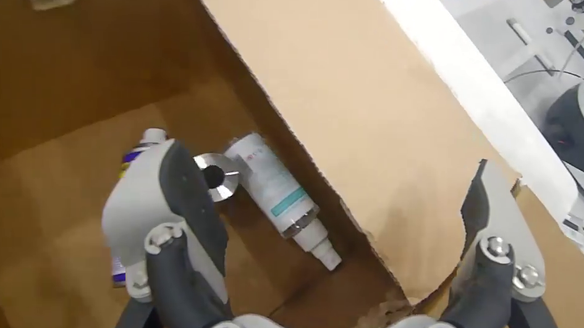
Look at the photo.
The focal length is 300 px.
Q1. How long is the white bottle seen at (266, 178) in reality? No need to be exact. Spell it out.
A1. Fourteen centimetres

Q2. To pick up the white bottle seen at (266, 178), how wide is it across? No need to be exact. Spell it out.
A2. Four centimetres

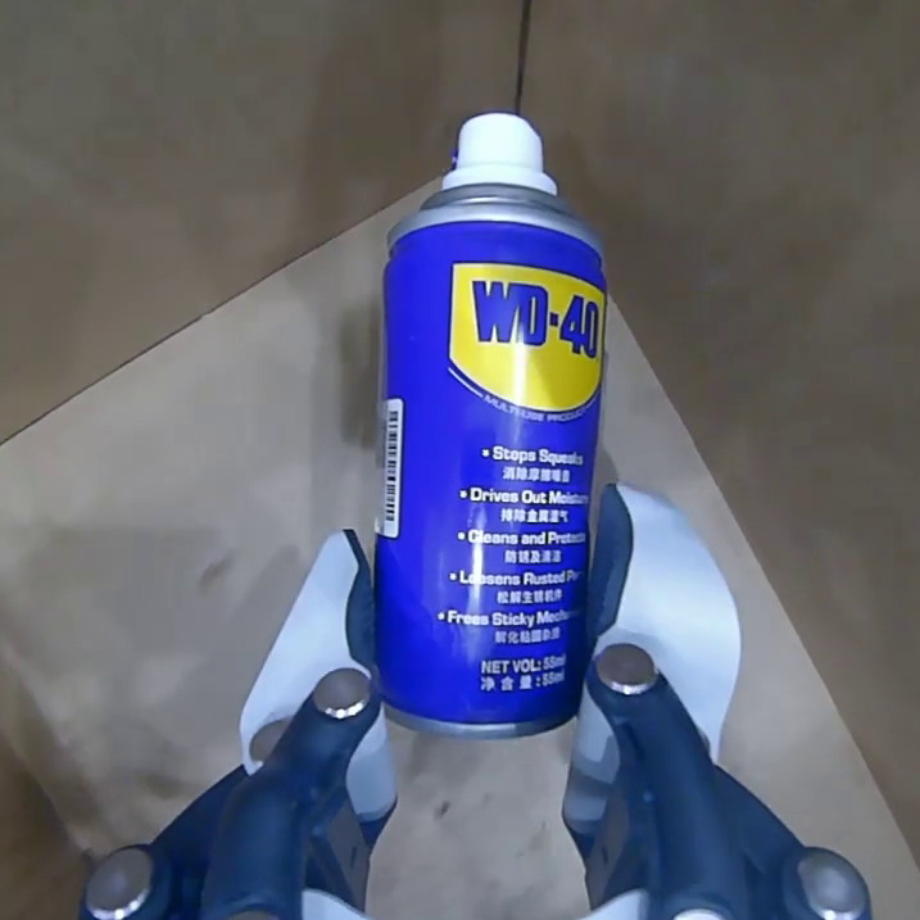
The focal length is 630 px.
Q3. How long is the blue spray can in reality? No need to be exact. Spell it out.
A3. Eleven centimetres

Q4. To pick up the blue spray can, how wide is it across? No need to be exact. Spell it out.
A4. Four centimetres

